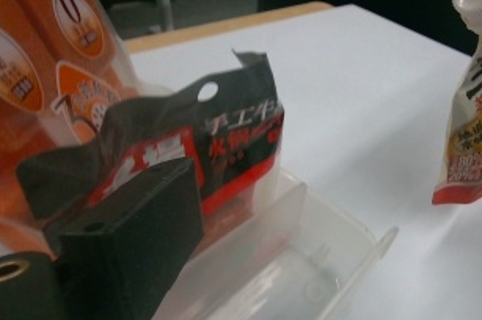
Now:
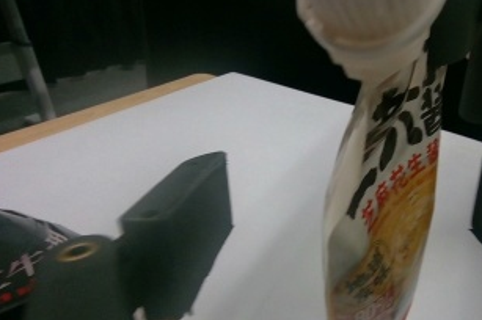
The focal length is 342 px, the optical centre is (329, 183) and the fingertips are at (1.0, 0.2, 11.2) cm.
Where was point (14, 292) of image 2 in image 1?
[251, 128]
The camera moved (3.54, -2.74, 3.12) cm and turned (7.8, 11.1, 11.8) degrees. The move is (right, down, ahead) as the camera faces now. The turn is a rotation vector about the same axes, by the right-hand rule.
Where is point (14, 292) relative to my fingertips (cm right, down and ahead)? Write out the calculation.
In image 1: (251, 128)
Lens distortion: small
With the camera's turn undone = (251, 128) rotated by (-7.8, -11.1, -11.8) degrees = (173, 198)
Shift in x = 173 − 14 = 159 px
Pixels from centre = 173 − 329 = -156 px
Depth = (focal length × move right − pixels from centre × move ahead) / shift = (342 × 3.54 − (-156) × 3.12) / 159 = (1210.68 − (-486.72)) / 159 = 1697.4 / 159 = 10.7 cm
Right of the camera = (x − centre x) × depth / focal length = (14 − 329) × 10.7 / 342 = -9.9 cm
Down from the camera = (y − centre y) × depth / focal length = (292 − 183) × 10.7 / 342 = 3.4 cm
From the fingertips = (right, down, depth) − fingertips = (-9.9, 3.4, 10.7) − (1.0, 0.2, 11.2) = (-10.9, 3.2, -0.5) cm
Between the fingers? no
